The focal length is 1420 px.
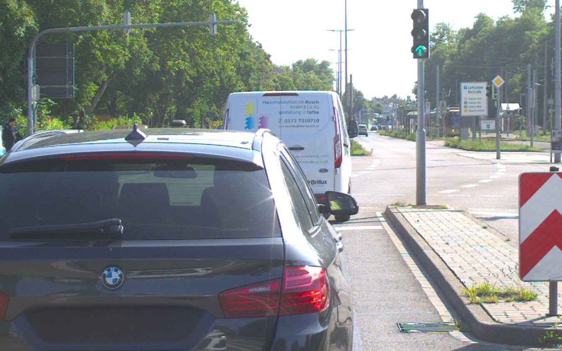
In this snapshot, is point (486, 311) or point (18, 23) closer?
point (486, 311)

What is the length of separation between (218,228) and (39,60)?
60556 mm

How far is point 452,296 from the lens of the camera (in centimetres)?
1228

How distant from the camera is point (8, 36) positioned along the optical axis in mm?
55394

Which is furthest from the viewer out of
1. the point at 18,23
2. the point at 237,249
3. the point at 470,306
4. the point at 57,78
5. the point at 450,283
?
the point at 57,78

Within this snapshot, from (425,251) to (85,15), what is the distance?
44.2 m

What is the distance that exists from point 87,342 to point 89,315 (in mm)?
112

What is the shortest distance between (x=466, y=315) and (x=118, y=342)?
6232 millimetres

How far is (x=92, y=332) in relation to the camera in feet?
17.6

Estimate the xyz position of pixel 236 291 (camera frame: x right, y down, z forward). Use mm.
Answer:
(-163, 424, 5261)

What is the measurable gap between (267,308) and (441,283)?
26.7 ft

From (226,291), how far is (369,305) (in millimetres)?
6621

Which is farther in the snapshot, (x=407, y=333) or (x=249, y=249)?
(x=407, y=333)

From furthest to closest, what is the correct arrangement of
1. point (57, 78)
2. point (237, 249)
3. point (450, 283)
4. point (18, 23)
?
1. point (57, 78)
2. point (18, 23)
3. point (450, 283)
4. point (237, 249)

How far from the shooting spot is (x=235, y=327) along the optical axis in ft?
17.3

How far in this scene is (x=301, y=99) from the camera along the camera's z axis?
20.5 metres

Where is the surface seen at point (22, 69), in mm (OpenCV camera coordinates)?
(-12239, -5001, 67569)

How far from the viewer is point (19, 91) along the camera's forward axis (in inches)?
2443

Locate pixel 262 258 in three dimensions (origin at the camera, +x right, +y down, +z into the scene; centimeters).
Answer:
(-7, 31, 533)

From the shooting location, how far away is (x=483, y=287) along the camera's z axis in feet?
39.2

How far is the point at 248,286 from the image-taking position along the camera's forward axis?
17.5ft

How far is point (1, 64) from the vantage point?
61.4 m

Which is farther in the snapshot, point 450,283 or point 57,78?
point 57,78
